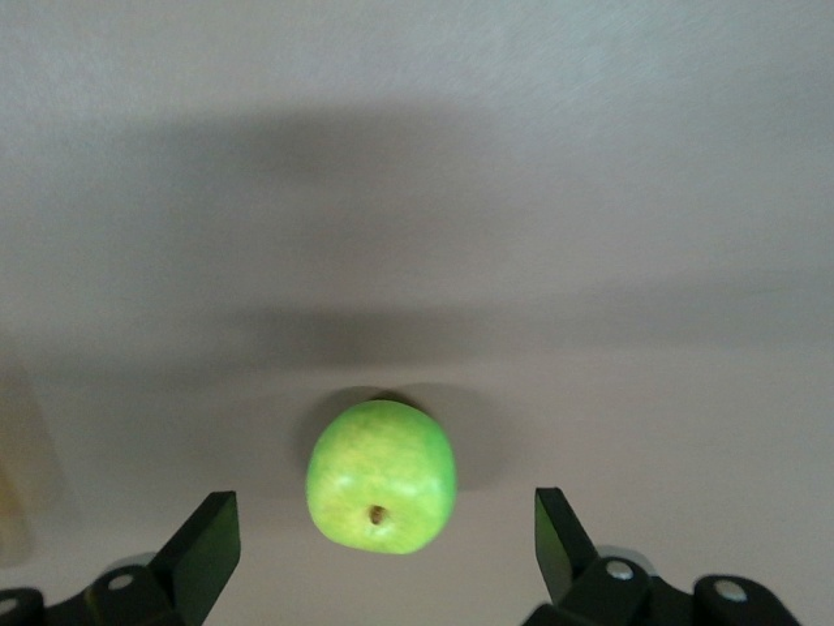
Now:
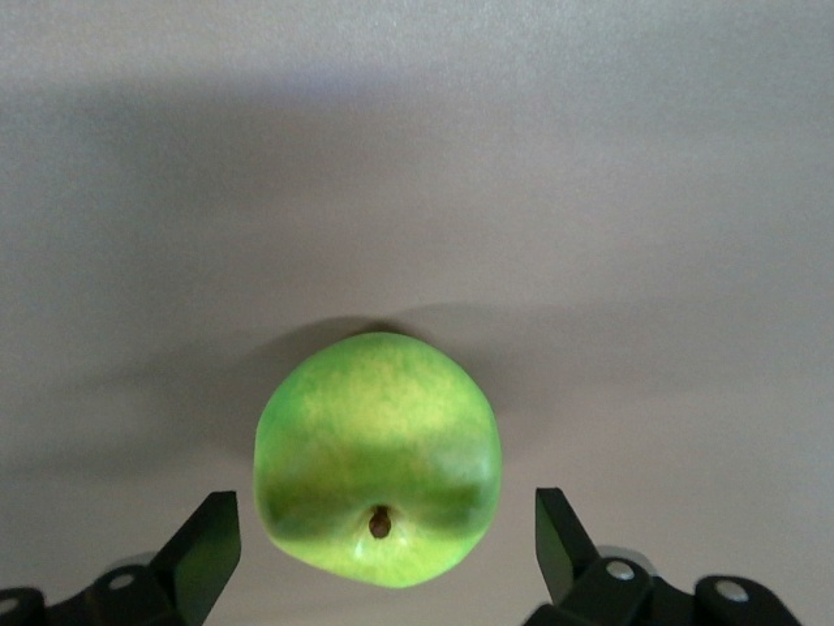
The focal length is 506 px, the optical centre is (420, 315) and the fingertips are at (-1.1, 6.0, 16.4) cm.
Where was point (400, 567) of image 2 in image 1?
[397, 540]
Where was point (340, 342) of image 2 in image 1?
[358, 405]
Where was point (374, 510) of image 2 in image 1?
[371, 509]
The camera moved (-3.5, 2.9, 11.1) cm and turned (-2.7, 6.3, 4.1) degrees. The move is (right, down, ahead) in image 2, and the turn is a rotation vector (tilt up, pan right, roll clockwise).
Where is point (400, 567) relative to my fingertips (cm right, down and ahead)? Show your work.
Match in image 1: (397, 540)
Lens distortion: small
With the camera's turn undone = (397, 540) rotated by (2.7, -6.3, -4.1) degrees = (357, 517)
Parallax in y = 517 − 567 = -50 px
Pixels from centre = 517 − 315 = 202 px
Depth = (focal length × move down − pixels from centre × move ahead) ÷ parallax = (506 × 2.9 − 202 × 11.1) ÷ (-50) = (1467.4 − 2242.2) ÷ (-50) = -774.8 ÷ (-50) = 15.5 cm
Right of the camera = (x − centre x) × depth ÷ focal length = (400 − 420) × 15.5 ÷ 506 = -0.6 cm
Down from the camera = (y − centre y) × depth ÷ focal length = (567 − 315) × 15.5 ÷ 506 = 7.7 cm
From the fingertips = (right, down, depth) − fingertips = (-0.6, 7.7, 15.5) − (-1.1, 6.0, 16.4) = (0.5, 1.7, -0.9) cm
Would closing now pinch that exact spot? maybe
